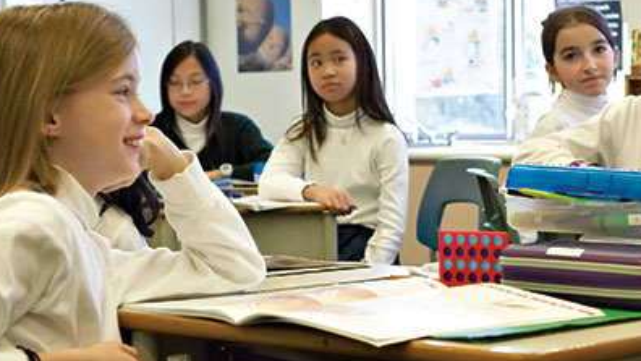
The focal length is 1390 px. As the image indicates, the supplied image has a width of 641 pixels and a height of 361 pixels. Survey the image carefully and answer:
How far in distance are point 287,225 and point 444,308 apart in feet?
7.56

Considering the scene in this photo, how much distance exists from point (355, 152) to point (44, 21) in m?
2.75

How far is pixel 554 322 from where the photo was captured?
4.21 ft

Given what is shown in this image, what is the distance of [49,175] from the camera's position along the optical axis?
154 cm

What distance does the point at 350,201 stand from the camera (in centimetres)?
380

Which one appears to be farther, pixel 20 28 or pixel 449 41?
pixel 449 41

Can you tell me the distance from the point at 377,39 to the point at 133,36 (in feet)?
16.1

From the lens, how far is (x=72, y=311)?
146 centimetres

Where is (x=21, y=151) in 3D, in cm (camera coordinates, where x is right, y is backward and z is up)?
(-32, -152, 3)

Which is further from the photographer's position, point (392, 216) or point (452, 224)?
point (452, 224)

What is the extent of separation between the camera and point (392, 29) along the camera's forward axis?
255 inches

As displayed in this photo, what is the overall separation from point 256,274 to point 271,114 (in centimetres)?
469

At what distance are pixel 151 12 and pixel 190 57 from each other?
186cm

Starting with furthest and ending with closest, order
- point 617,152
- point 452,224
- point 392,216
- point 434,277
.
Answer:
1. point 452,224
2. point 392,216
3. point 617,152
4. point 434,277

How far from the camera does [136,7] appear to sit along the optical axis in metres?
6.46

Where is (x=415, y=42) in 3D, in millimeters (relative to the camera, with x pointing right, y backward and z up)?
(434, -6390, 628)

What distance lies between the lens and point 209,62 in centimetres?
477

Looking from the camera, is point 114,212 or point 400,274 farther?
point 114,212

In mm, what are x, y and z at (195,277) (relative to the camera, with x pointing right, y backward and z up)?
(-154, -1710, -120)

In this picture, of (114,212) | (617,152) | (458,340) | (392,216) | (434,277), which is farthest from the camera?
(392,216)

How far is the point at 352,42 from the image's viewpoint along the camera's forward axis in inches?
166

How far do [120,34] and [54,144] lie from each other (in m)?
0.15

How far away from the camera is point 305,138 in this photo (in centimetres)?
434
